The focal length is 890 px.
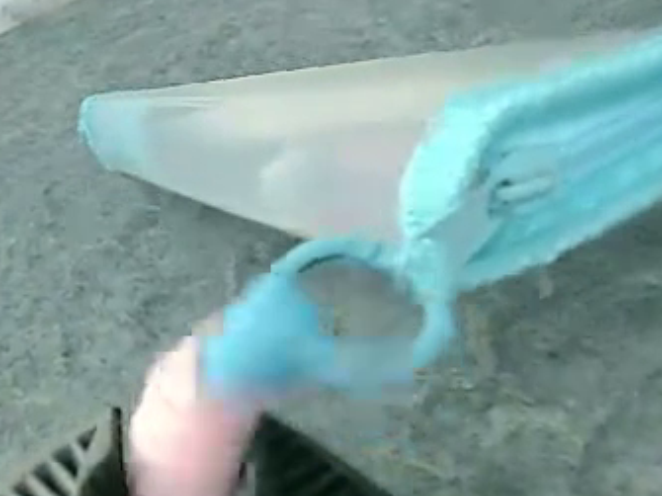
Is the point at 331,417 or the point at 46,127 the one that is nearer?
the point at 331,417

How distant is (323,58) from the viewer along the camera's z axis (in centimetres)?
33.1

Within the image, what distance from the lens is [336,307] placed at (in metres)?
0.245

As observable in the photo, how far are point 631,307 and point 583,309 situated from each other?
0.011 m

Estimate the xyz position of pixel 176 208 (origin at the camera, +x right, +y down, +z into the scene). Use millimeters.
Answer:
(-51, -13, 295)

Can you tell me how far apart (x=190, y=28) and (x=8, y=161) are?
0.301 ft

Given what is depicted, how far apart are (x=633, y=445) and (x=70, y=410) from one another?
149 mm

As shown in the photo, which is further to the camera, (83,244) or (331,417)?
(83,244)

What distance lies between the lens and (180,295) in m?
0.270

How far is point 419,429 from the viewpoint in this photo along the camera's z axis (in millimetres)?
226

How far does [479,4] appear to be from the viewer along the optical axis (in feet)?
1.075

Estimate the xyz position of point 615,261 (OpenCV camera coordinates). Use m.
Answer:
(0.074, 0.004, 0.246)

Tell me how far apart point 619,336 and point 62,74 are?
0.243m

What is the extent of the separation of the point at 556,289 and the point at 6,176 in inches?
7.95

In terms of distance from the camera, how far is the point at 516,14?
318 millimetres

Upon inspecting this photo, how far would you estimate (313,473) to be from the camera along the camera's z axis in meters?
0.112

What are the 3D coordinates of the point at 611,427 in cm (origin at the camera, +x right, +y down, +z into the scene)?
(6.5, 4.2, 21.7)

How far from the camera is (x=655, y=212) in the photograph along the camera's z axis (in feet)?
0.831

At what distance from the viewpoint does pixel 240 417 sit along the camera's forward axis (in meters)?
0.108

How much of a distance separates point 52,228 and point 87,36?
113 mm
